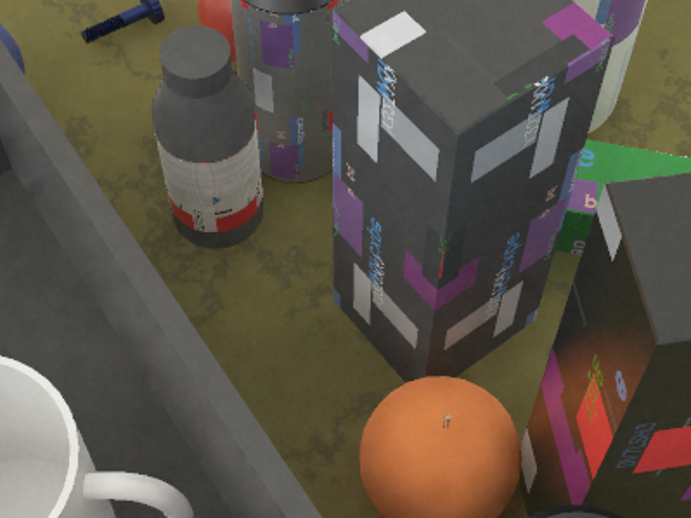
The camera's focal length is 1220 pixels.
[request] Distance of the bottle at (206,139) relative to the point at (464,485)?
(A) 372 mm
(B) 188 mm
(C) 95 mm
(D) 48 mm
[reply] B
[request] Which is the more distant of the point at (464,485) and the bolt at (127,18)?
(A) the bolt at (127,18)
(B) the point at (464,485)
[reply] A
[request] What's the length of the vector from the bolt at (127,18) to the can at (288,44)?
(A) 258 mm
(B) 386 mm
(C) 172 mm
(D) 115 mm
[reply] C
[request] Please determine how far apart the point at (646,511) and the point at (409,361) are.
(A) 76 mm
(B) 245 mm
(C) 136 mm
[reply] C
